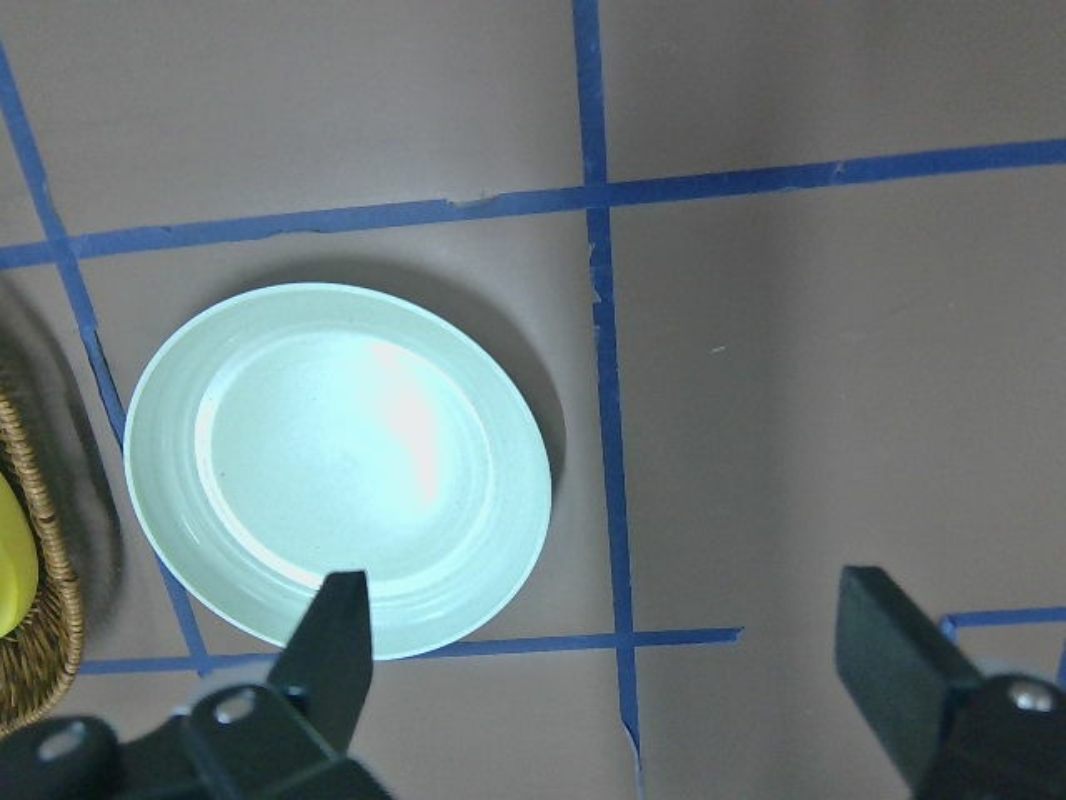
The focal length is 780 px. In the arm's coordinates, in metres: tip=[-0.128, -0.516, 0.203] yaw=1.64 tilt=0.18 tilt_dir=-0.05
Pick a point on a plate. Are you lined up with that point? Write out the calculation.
Plate: pixel (320, 429)
Spot straight below the gripper: (590, 312)
Error right in the image ~ -0.127 m
Error up in the image ~ -0.053 m
Image right, in the arm's axes = (cos(yaw), sin(yaw)) = (cos(1.64), sin(1.64)) = (-0.069, 0.998)
Image up, in the arm's axes = (-sin(yaw), cos(yaw)) = (-0.998, -0.069)
Move = error right * image right + error up * image up = -0.127 * (-0.069, 0.998) + (-0.053) * (-0.998, -0.069) = (0.062, -0.123) m
Target = tip + move = (-0.128, -0.516) + (0.062, -0.123) = (-0.066, -0.639) m
Distance to move = sqrt(0.062**2 + (-0.123)**2) = 0.138 m
Lined up (within 0.02 m)? 0.138 >= 0.02, so no
